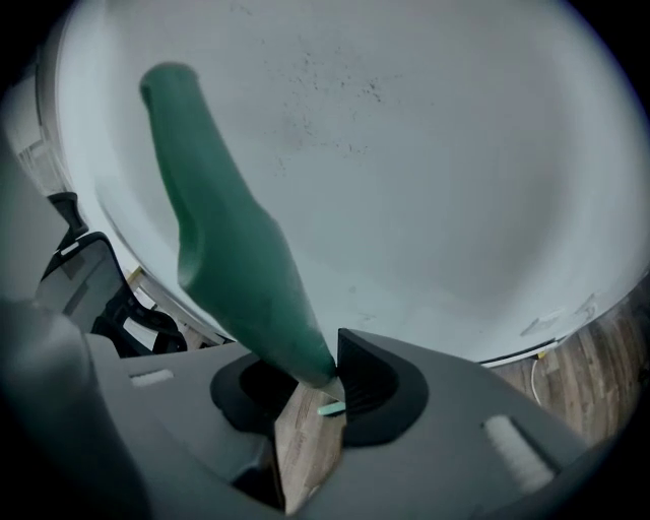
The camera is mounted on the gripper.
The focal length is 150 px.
camera to the spot at (427,343) distance pls -> From the lens, the spot at (427,343) is about 16.7 centimetres away.
How far does the spot at (332,330) lie from the point of view of this shot? -> In this image, the depth of the spot at (332,330) is roughly 21.2 centimetres.
Straight-line distance, the spot at (332,330) to the spot at (427,343)? -> The spot at (332,330) and the spot at (427,343) are 13.4 centimetres apart.
